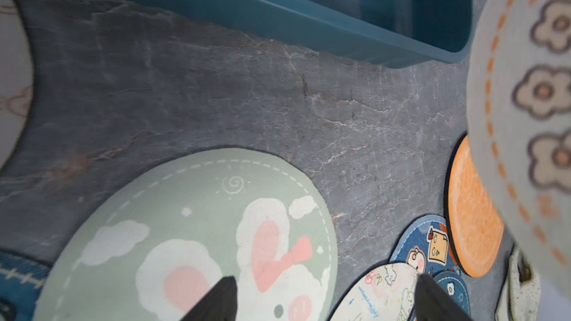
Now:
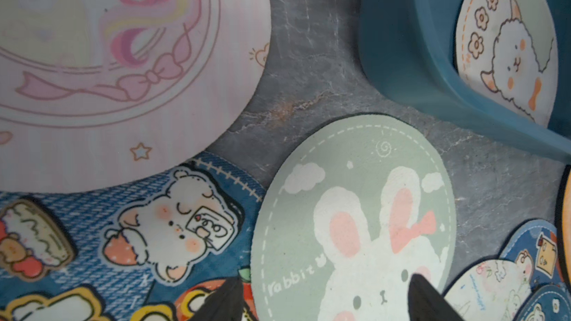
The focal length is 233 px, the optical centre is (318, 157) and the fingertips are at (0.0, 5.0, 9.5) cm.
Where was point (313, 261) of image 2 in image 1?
out of view
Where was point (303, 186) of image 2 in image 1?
[114, 252]
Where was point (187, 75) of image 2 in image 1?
out of view
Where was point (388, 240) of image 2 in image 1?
[252, 281]
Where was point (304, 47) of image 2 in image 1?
[98, 84]
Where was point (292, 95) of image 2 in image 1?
[85, 145]
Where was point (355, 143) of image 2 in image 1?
[190, 186]
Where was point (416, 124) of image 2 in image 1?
[276, 150]
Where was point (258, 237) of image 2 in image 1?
out of view
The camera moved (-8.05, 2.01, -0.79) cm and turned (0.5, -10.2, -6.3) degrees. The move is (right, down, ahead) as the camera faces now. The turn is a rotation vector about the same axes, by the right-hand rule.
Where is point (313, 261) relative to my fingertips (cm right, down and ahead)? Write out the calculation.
Same point in image 1: out of view, so can't triangulate
Estimated depth ≈ 15.7 cm
Right of the camera ≈ -0.4 cm
Down from the camera ≈ 6.6 cm
Offset = (right, down, depth) − fingertips = (-0.4, 6.6, 15.7) − (0.0, 5.0, 9.5) = (-0.4, 1.6, 6.2) cm
Between the fingers? no
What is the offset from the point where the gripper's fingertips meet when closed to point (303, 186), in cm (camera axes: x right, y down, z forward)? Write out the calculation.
Same point in image 1: (114, 252)
Lens distortion: small
With the camera's turn undone = (114, 252) rotated by (-0.5, 10.2, 6.3) degrees = (170, 224)
Shift in x = 170 − 303 = -133 px
Pixels from centre = 170 − 318 = -148 px
Depth = (focal length × move right − pixels from centre × move ahead) / shift = (233 × (-8.05) − (-148) × (-0.79)) / (-133) = (-1875.65 − 116.92) / (-133) = -1992.57 / (-133) = 15.0 cm
Right of the camera = (x − centre x) × depth / focal length = (303 − 318) × 15.0 / 233 = -1.0 cm
Down from the camera = (y − centre y) × depth / focal length = (186 − 157) × 15.0 / 233 = 1.9 cm
Offset = (right, down, depth) − fingertips = (-1.0, 1.9, 15.0) − (0.0, 5.0, 9.5) = (-1.0, -3.1, 5.5) cm
Between the fingers? no
